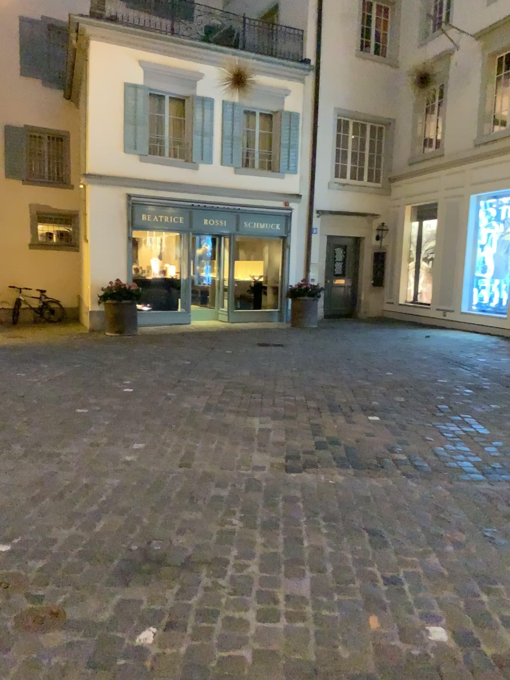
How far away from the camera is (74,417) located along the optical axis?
4.72 meters

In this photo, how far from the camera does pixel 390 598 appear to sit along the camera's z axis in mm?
2201

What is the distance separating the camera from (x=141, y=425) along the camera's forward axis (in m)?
4.55

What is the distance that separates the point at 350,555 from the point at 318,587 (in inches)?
12.8

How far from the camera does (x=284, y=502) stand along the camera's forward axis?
10.2 ft

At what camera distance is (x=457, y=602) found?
2176 millimetres

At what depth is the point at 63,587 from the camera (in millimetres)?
2225

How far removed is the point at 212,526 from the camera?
111 inches

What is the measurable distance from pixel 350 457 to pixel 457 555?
138 centimetres

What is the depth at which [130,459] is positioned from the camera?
3758mm

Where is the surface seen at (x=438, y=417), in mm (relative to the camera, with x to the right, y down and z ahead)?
(1602, 734, 4902)

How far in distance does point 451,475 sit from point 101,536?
7.18 feet

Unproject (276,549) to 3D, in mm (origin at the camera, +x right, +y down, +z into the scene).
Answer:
(102, 991, 2572)

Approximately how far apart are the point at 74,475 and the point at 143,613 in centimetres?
155

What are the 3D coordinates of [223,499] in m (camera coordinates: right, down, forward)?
(-0.17, 0.93, 3.14)

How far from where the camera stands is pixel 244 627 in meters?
1.99
